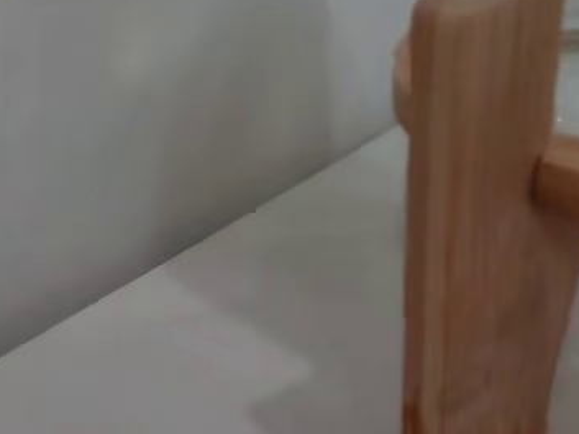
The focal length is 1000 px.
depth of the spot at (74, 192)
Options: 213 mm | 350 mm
350 mm
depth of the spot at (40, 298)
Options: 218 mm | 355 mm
355 mm
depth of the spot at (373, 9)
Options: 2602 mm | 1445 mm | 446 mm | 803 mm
446 mm
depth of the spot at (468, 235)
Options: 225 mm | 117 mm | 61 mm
225 mm
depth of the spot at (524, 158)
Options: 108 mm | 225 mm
225 mm
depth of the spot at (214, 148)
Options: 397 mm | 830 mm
397 mm
